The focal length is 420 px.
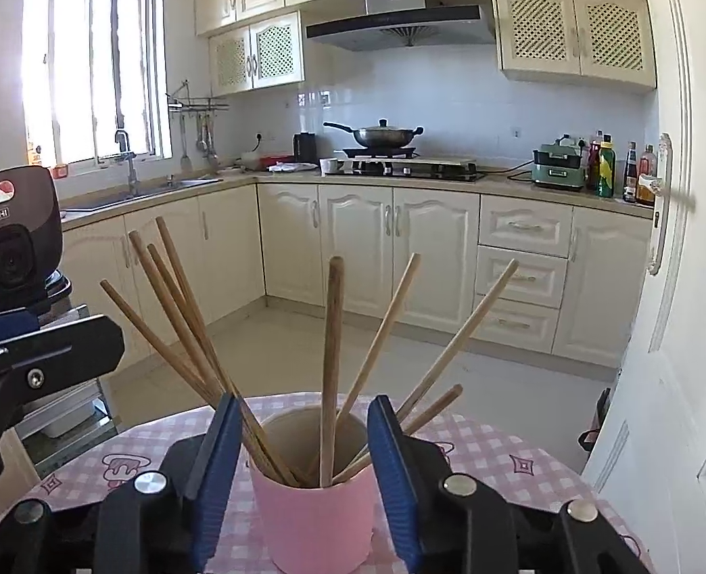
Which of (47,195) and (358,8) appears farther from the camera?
(358,8)

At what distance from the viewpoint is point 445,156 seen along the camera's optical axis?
2.188m

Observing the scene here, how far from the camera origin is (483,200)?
166.5cm

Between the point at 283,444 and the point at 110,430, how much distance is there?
0.900 meters

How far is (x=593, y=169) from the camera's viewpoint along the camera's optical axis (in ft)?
5.270

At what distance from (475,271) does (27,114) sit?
2315 millimetres

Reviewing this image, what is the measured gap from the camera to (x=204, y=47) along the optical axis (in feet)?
7.590

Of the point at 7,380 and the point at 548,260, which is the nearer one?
the point at 7,380

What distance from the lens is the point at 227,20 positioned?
2096mm

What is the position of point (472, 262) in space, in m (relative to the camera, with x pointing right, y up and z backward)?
(0.525, 0.106, -1.781)

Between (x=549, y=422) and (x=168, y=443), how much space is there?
1.415 meters

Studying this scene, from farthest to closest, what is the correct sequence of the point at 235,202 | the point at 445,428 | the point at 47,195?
the point at 235,202 → the point at 47,195 → the point at 445,428

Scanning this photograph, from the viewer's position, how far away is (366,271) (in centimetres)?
206.1

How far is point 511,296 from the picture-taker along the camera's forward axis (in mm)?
1735

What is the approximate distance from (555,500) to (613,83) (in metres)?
1.943

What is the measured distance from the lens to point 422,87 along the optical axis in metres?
2.114

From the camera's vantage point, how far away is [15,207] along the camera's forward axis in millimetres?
619

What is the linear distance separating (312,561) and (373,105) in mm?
2406

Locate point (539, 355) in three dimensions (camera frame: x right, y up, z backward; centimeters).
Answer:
(85.8, -29.8, -175.0)

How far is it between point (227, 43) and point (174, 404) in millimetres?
2188

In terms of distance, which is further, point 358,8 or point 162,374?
point 358,8

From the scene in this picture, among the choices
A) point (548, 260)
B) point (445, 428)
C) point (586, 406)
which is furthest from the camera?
point (548, 260)

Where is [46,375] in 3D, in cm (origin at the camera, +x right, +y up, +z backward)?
(-8.0, -2.3, -8.7)
